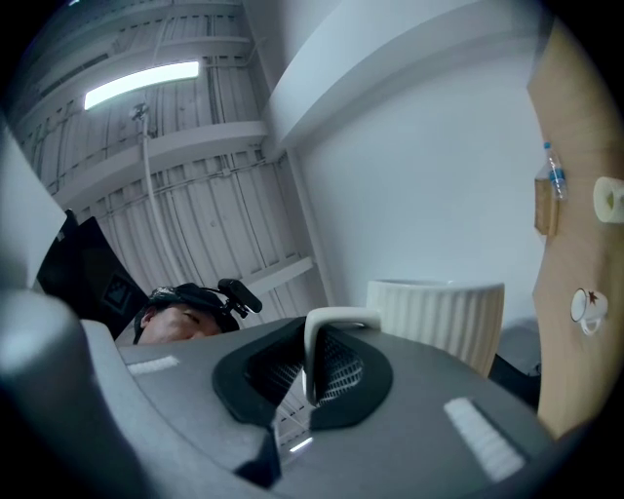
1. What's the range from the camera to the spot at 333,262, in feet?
Estimated at 5.2 feet.
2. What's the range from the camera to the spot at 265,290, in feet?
Estimated at 4.8 feet.
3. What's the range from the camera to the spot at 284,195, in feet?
Estimated at 5.7 feet.
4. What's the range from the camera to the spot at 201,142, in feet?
Estimated at 3.3 feet.
